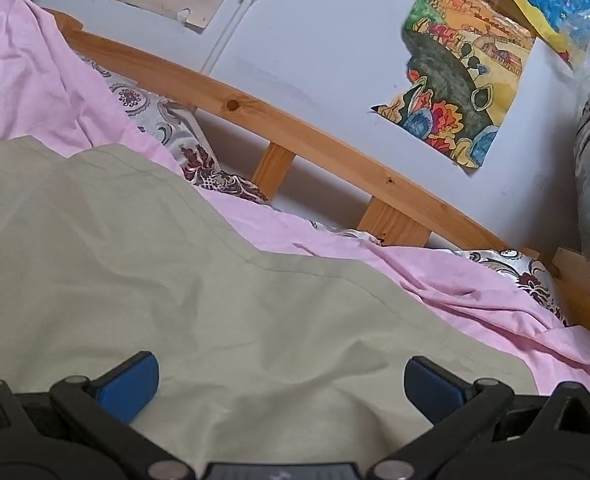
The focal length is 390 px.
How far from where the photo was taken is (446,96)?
64.5 cm

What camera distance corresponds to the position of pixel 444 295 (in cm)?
42.2

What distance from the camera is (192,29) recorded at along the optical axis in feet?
2.072

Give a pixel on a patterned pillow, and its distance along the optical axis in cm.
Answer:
(195, 156), 55.3 cm

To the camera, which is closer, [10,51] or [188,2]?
[10,51]

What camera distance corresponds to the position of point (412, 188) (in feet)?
1.981

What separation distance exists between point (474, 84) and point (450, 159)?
0.160m

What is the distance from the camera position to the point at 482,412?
7.1cm

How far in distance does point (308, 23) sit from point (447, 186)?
39.3 cm

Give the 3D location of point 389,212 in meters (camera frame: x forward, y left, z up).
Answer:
(0.612, -0.152, 0.045)

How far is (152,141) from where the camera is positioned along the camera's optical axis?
1.623ft

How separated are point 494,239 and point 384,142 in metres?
0.259

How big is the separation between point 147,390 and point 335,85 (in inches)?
25.16

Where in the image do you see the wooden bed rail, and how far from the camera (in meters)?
(330,135), 0.601 meters

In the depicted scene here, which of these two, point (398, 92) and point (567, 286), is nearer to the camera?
point (567, 286)

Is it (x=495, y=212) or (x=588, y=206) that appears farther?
(x=495, y=212)

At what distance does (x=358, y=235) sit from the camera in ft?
1.878

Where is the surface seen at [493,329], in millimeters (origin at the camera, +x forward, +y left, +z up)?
(380, -221, -95)

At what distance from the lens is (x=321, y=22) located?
630mm
